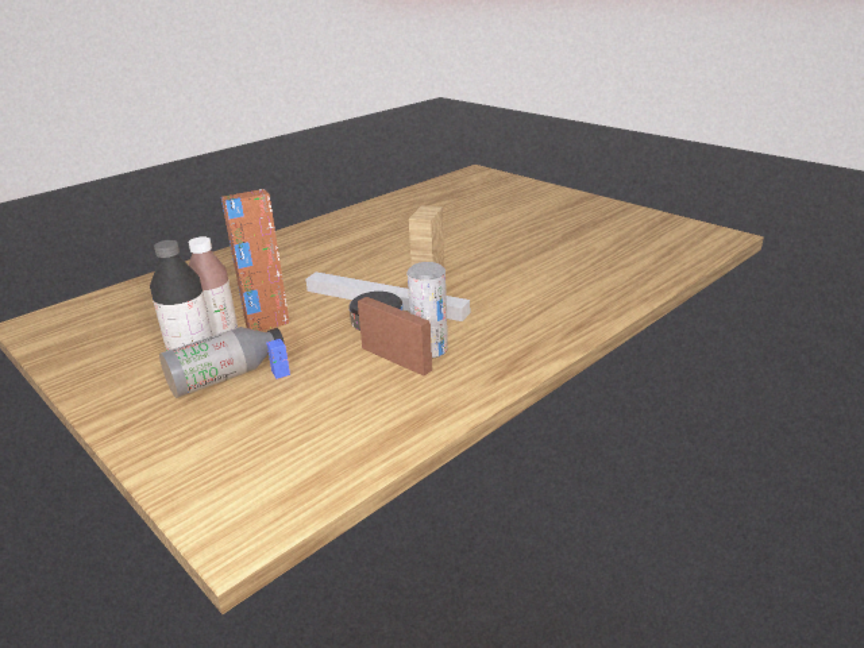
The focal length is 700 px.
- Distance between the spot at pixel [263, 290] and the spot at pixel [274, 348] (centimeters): 15.2
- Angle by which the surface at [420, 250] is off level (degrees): 90
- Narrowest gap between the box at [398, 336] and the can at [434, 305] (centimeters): 1.2
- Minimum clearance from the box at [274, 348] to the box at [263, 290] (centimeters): 12.6
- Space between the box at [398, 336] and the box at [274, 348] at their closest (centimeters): 11.6
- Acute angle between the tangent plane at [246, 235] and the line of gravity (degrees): 0
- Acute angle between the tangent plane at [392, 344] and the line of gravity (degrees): 0
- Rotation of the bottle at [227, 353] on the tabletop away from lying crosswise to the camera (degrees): 35
